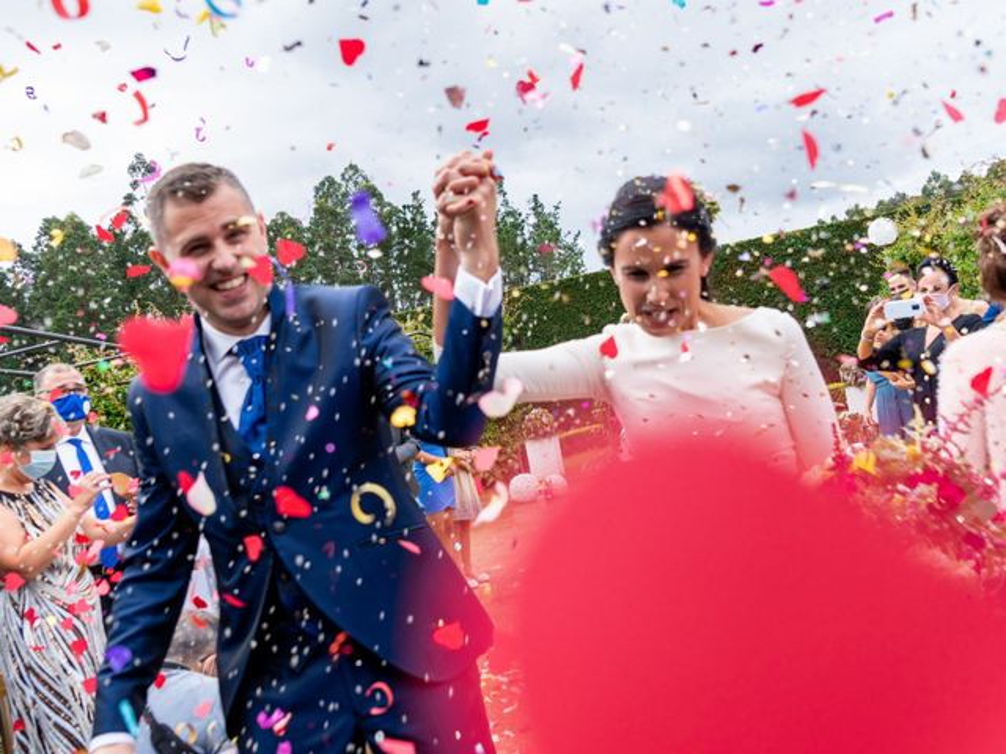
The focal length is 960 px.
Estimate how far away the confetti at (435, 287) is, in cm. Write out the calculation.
Opposite edges: (421, 281), (453, 291)
True span ≈ 7.4 cm
Span in the image = √((453 - 421)² + (291 - 281)²) = 34 px
Distance from the camera = focal length · true span / span in the image = 960 · 7.4 / 34 = 208.9 cm
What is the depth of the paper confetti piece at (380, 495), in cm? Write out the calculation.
Opposite edges: (350, 504), (396, 504)
True span ≈ 10.3 cm
Span in the image = 396 - 350 = 46 px
Distance from the camera = focal length · true span / span in the image = 960 · 10.3 / 46 = 215.0 cm
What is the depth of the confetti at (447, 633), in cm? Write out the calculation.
Opposite edges: (433, 635), (465, 635)
True span ≈ 7.2 cm
Span in the image = 465 - 433 = 32 px
Distance from the camera = focal length · true span / span in the image = 960 · 7.2 / 32 = 216.0 cm
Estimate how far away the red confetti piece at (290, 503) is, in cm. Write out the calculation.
Opposite edges: (274, 489), (308, 516)
True span ≈ 9.5 cm
Span in the image = √((308 - 274)² + (516 - 489)²) = 43 px
Distance from the camera = focal length · true span / span in the image = 960 · 9.5 / 43 = 212.1 cm
